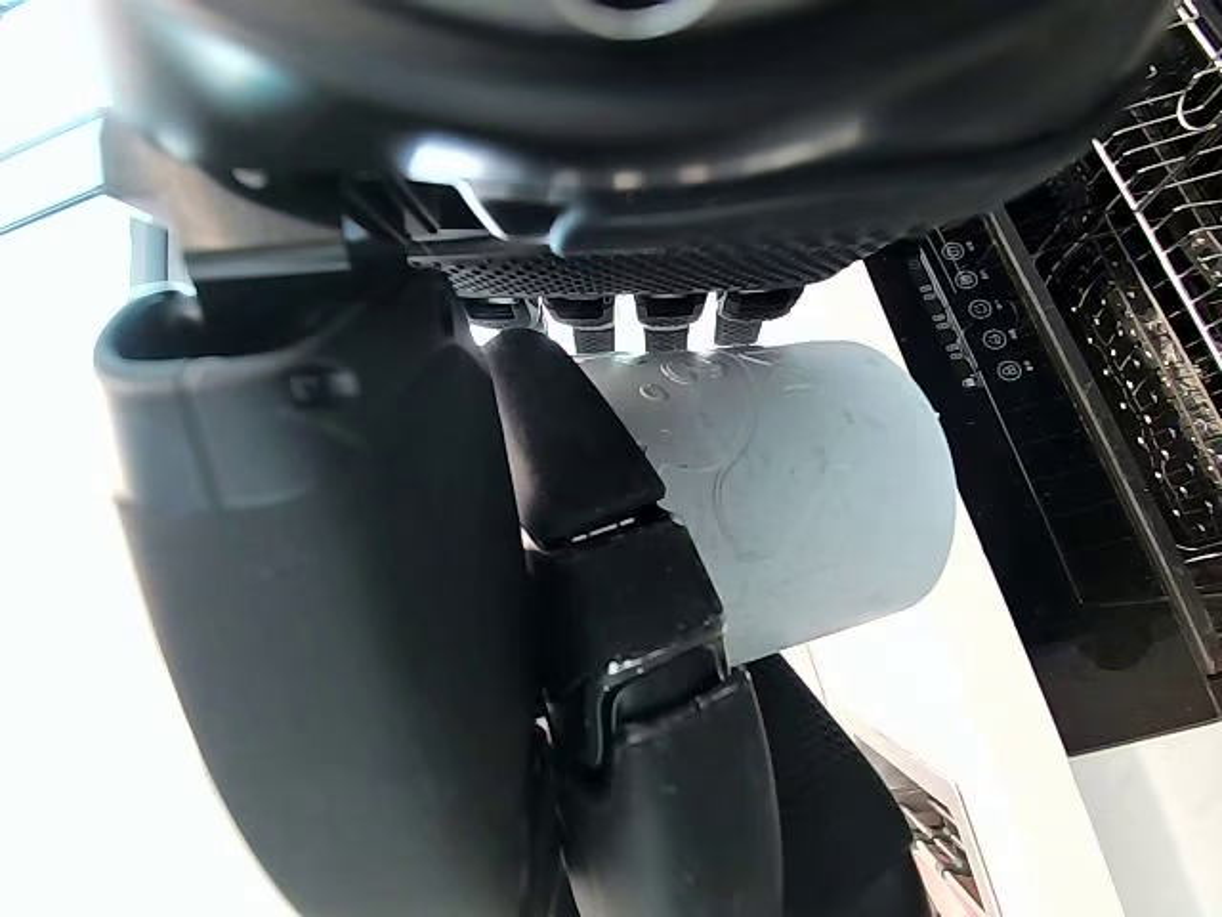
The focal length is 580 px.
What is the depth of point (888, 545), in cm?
10.7
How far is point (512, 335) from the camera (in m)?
0.09
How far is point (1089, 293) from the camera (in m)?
0.42
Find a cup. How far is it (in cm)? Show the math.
Position in the image: (802, 486)
Edge pixels: (737, 350), (875, 618)
Apparent span = sqrt((875 - 737)**2 + (618 - 350)**2) = 301 px
Real span ~ 5.7 cm
Depth = focal length * real span / apparent span = 580 * 5.7 / 301 = 11.0 cm
